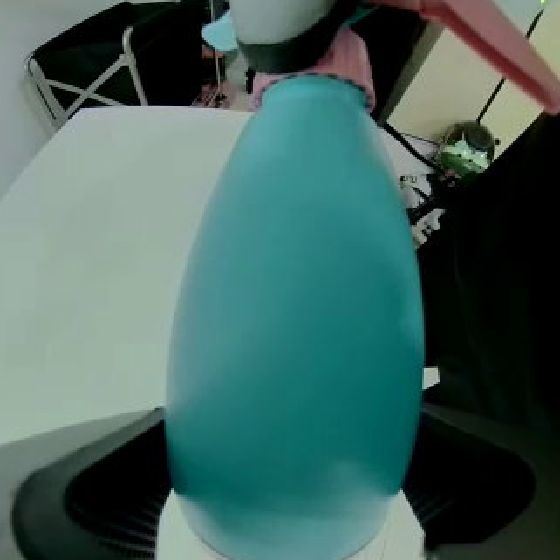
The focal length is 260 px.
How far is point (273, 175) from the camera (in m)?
0.073
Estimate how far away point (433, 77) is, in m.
1.221
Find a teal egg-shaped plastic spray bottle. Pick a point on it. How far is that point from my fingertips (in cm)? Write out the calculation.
Where the fingertips would meet: at (301, 404), depth: about 11.0 cm
Teal egg-shaped plastic spray bottle: at (295, 344), depth: about 6.6 cm
Forward = object depth - fingertip depth = 6.6 - 11.0 = -4.4 cm
Right of the fingertips: about -0.5 cm
Down from the fingertips: about -3.8 cm
Distance = sqrt(forward^2 + right^2 + down^2) = sqrt((-4.4)^2 + (-0.5)^2 + (-3.8)^2) = 5.8 cm
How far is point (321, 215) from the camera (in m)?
0.071
